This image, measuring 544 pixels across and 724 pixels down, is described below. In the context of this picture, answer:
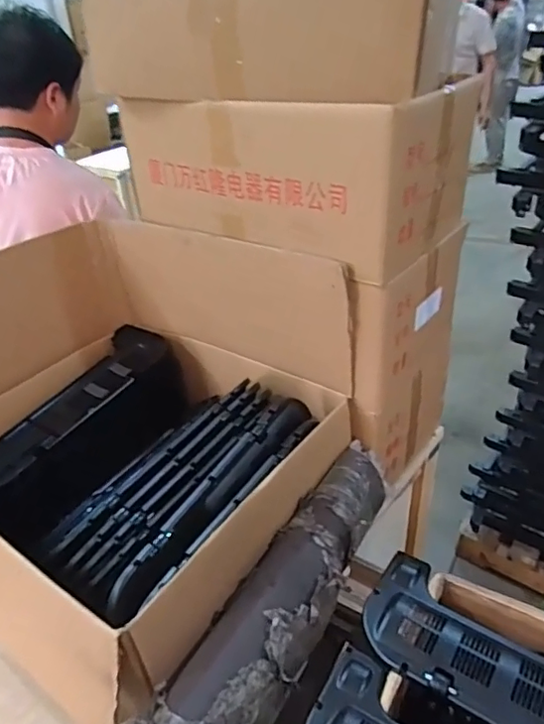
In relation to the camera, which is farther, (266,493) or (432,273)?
(432,273)

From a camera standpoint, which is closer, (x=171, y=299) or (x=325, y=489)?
(x=325, y=489)

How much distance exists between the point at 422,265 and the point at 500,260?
159.9 centimetres

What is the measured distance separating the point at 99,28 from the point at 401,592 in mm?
981

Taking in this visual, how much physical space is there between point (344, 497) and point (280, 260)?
0.413 m

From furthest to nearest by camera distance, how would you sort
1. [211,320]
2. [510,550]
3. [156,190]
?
[510,550]
[211,320]
[156,190]

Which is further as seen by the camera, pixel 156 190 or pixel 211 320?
pixel 211 320

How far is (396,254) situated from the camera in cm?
85.6

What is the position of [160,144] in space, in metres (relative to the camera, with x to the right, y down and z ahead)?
(-0.197, -0.385, 0.987)

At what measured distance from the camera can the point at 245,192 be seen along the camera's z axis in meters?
0.912

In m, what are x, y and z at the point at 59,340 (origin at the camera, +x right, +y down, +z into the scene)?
(-0.456, -0.046, 1.196)

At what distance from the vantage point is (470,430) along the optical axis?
251.1cm

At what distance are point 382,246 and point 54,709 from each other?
87.4 centimetres

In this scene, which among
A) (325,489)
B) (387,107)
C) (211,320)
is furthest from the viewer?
(211,320)

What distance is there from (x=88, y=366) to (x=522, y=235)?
1.005 metres

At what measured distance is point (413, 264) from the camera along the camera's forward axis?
926mm

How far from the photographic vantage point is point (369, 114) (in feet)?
2.426

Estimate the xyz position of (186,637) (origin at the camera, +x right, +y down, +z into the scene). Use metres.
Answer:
(-0.117, 0.375, 0.760)

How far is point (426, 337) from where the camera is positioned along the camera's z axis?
1.071 m

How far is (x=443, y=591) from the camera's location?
80.8 cm

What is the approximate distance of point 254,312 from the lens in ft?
3.546

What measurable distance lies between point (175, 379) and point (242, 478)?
37.5 cm

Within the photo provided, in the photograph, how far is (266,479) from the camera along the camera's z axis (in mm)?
858
